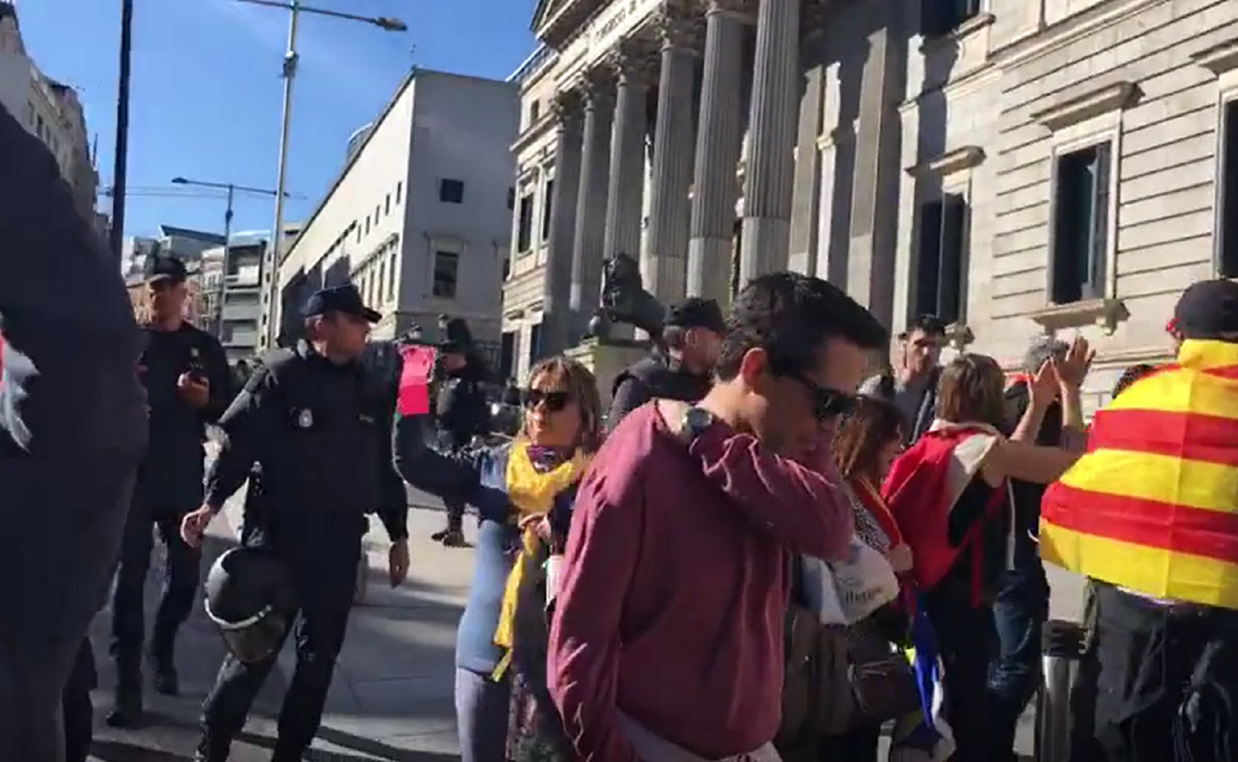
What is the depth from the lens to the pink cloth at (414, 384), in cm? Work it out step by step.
Edge pixels: (418, 344), (415, 415)
Actual size across the line of sight ≈ 32.8 cm
Apparent size = √((418 − 415)² + (415 − 344)²) = 71 px
Focal length ≈ 1270 px
Depth = focal length × actual size / apparent size = 1270 × 32.8 / 71 = 586.7 cm
